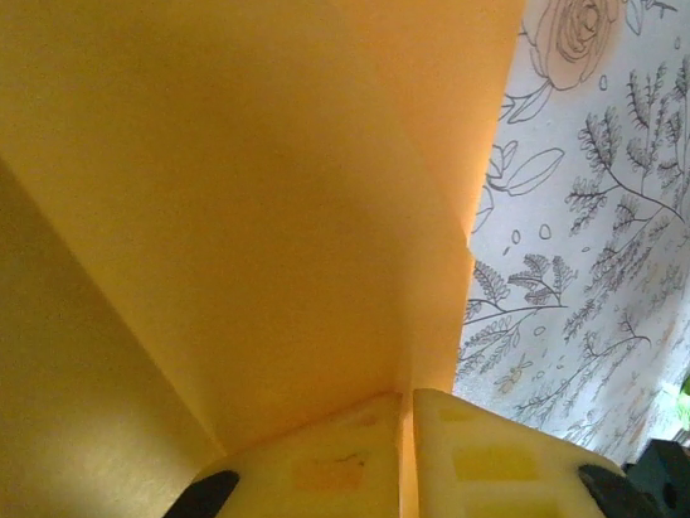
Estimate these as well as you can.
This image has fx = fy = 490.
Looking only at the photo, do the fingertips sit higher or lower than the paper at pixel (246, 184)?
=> Lower.
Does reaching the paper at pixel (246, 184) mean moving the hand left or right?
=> Left.
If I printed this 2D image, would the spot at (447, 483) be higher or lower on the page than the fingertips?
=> Lower.
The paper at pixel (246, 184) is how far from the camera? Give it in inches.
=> 2.4 in.
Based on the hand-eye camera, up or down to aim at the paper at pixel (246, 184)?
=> Up.
